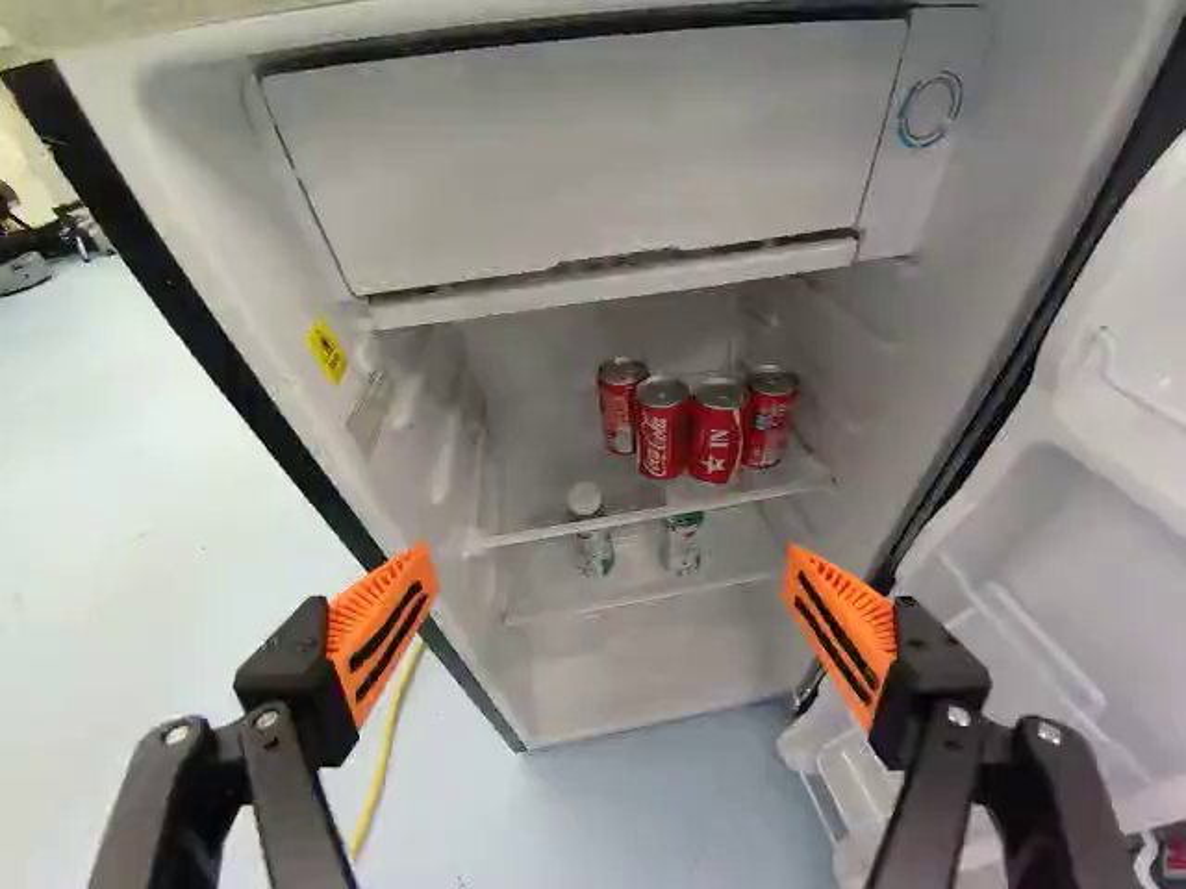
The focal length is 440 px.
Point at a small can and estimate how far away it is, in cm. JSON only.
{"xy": [619, 375], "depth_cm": 47.5}
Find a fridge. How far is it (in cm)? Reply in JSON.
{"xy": [401, 213], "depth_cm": 24.4}
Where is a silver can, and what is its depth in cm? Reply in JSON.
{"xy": [595, 545], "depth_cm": 56.7}
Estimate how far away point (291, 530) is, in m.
0.98
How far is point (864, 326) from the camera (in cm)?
38.3
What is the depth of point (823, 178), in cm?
27.4
